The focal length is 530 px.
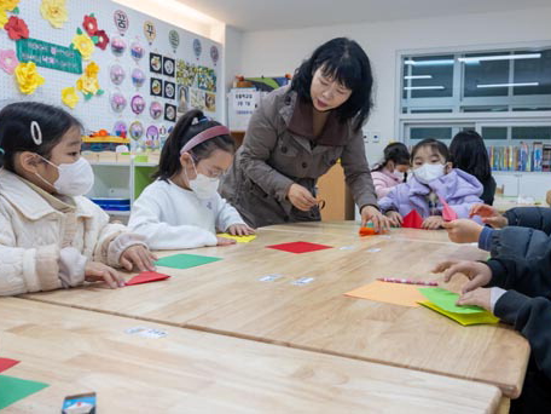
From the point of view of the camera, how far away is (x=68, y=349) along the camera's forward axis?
718 mm

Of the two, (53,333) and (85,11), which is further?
(85,11)

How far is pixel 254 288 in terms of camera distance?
1092mm

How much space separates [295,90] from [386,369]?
153 cm

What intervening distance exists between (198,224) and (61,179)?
682 mm

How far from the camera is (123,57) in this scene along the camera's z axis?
479 cm

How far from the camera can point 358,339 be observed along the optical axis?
77 cm

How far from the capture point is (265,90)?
19.6 ft

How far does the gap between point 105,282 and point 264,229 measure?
1.03 meters

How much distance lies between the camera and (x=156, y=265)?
1.33m

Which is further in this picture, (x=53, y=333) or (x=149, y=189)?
(x=149, y=189)

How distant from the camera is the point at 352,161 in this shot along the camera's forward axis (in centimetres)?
228

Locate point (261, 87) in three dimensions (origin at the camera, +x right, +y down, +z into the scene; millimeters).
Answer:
(-155, -1359, 6018)

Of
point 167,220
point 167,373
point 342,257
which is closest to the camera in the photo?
point 167,373

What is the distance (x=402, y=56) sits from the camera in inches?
226

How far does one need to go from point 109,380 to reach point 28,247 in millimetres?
653

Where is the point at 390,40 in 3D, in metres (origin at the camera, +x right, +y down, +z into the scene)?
(1.28, -1.84, 5.74)

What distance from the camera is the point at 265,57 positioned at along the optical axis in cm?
633

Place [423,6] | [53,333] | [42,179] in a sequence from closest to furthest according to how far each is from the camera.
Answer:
[53,333], [42,179], [423,6]

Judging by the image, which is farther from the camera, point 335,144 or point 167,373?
point 335,144

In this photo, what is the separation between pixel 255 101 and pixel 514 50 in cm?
282

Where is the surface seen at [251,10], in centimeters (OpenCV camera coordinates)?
(-24, -204, 548)

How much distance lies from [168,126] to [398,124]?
97.8 inches
